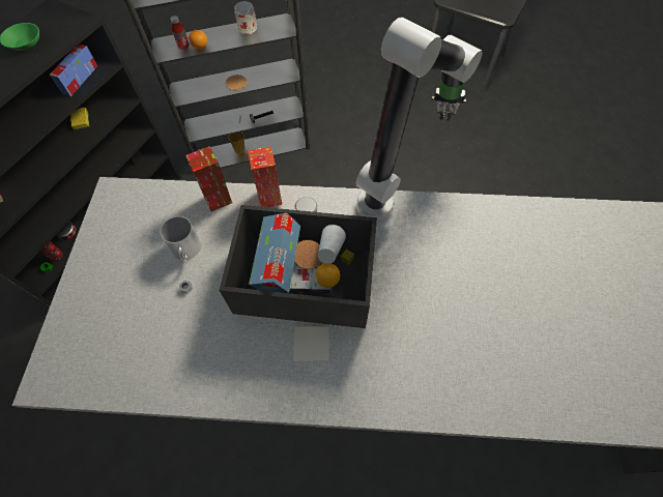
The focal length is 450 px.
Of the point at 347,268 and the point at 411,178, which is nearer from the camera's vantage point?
the point at 347,268

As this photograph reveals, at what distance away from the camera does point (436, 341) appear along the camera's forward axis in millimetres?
1238

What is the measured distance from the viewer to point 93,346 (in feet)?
4.066

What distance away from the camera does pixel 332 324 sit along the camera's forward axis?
1261 mm

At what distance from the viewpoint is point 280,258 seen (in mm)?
1147

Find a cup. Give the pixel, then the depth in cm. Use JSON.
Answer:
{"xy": [330, 243], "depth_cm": 116.0}

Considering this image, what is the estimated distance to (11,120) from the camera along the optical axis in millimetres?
1644

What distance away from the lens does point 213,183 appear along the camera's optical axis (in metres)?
1.346

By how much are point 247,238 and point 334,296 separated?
0.305 meters

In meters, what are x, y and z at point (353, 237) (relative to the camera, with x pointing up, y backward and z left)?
(0.032, -1.318, -0.065)

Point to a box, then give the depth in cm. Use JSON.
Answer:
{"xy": [276, 254], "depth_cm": 114.8}

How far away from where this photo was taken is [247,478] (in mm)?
1750

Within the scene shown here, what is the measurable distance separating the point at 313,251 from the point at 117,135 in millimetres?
1388

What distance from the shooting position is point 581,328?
1.251 m

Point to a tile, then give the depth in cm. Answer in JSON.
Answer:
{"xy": [311, 344], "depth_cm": 123.0}

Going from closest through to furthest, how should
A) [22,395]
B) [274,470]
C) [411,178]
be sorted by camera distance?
1. [22,395]
2. [274,470]
3. [411,178]

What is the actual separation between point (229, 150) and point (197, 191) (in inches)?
43.74

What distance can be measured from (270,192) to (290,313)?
39.5cm

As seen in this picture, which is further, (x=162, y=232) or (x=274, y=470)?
(x=274, y=470)

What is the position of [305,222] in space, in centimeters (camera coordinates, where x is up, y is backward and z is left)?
(7.5, -127.3, 7.5)
